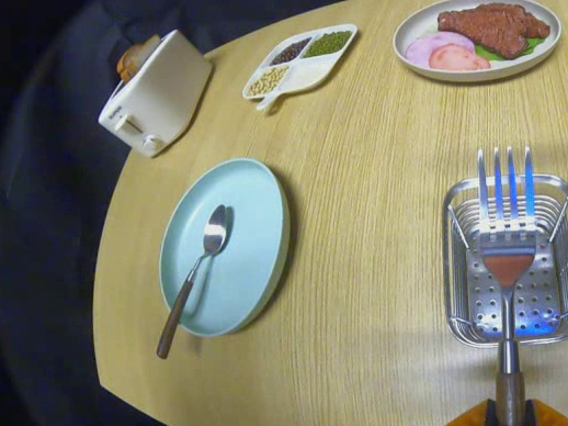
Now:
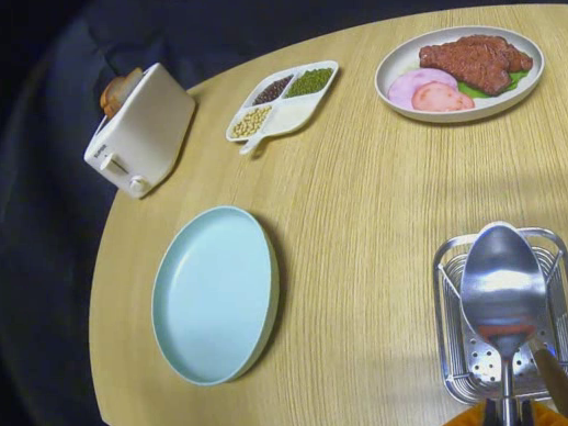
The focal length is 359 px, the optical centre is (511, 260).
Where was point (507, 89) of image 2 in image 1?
[523, 53]
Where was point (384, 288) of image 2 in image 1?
[392, 238]
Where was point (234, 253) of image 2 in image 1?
[245, 203]
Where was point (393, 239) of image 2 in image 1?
[404, 191]
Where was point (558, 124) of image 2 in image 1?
out of view
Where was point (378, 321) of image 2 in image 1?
[385, 270]
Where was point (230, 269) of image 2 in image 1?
[241, 220]
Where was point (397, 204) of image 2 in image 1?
[410, 158]
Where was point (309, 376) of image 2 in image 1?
[312, 324]
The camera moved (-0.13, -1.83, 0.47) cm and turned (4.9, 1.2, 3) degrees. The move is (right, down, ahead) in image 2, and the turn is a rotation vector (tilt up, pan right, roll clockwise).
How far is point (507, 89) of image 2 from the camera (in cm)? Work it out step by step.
In image 1: (523, 53)
Lens distortion: too large to triangulate
Estimated depth ~ 36.8 cm
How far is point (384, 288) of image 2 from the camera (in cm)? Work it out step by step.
In image 1: (392, 238)
Lens distortion: too large to triangulate
Estimated depth ~ 29.7 cm
